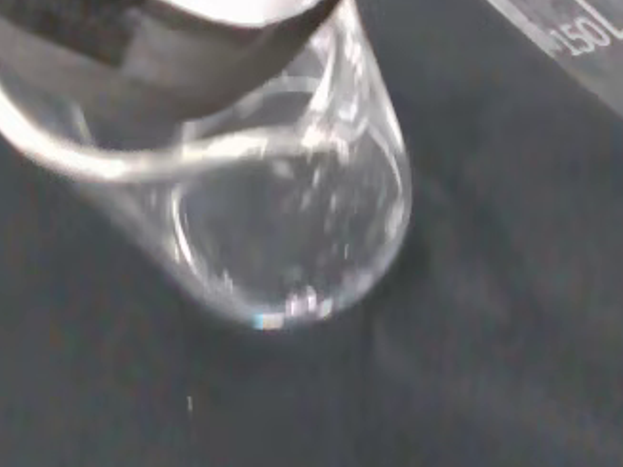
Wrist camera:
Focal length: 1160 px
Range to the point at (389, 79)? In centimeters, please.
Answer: The point at (389, 79) sits about 31.0cm away.
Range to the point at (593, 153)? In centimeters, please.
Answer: 28.9cm from the camera.
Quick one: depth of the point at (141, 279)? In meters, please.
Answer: 0.305m from the camera.
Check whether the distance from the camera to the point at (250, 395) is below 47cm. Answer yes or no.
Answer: yes
